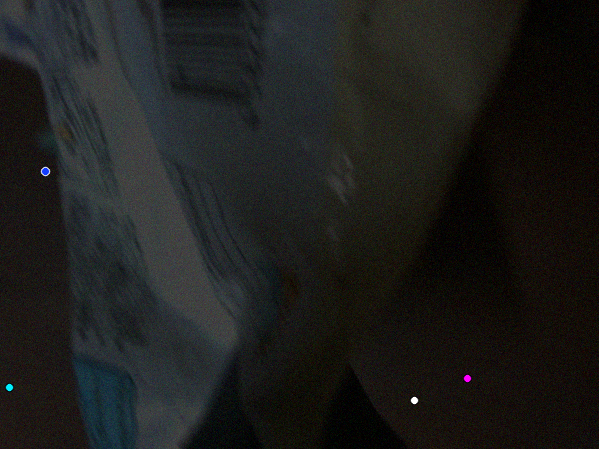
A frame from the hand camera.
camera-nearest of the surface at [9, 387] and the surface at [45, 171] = the surface at [45, 171]
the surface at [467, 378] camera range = 7.5 inches
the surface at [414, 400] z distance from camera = 7.9 inches
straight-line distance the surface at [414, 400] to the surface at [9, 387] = 9.4 inches
